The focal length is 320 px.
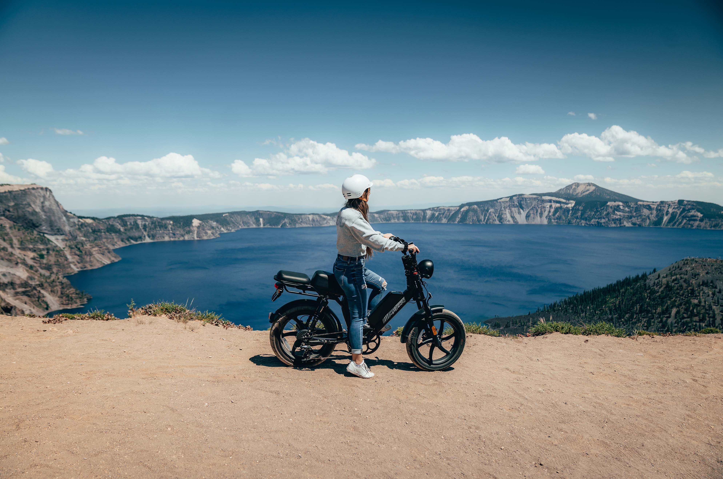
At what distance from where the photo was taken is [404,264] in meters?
5.02

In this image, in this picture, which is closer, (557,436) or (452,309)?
(557,436)

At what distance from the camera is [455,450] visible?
11.1 feet

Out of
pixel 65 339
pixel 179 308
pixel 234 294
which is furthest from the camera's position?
pixel 234 294

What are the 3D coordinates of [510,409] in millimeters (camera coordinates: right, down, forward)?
(2020, 2293, 4262)

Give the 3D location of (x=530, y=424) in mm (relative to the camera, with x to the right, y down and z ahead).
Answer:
(2104, 2301, 3932)

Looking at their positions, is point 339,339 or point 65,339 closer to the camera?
point 339,339

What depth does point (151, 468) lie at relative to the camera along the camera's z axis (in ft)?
9.30

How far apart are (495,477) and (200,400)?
353 cm

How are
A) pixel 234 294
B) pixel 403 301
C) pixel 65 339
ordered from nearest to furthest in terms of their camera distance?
pixel 403 301, pixel 65 339, pixel 234 294

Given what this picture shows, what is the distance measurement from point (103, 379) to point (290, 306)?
2.77 metres

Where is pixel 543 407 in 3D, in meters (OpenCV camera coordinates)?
(2.50, 2.31, 4.35)

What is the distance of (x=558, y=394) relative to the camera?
4762 mm

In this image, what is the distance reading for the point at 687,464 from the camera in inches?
131

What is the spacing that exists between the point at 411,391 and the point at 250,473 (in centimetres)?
248

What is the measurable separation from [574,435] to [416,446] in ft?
6.39

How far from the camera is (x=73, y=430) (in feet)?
10.7

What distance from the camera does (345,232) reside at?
4.69 m

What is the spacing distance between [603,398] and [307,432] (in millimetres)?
4389

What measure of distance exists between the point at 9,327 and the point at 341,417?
805 centimetres

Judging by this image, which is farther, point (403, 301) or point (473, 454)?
point (403, 301)

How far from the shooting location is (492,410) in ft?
13.8

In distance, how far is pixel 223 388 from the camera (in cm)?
442
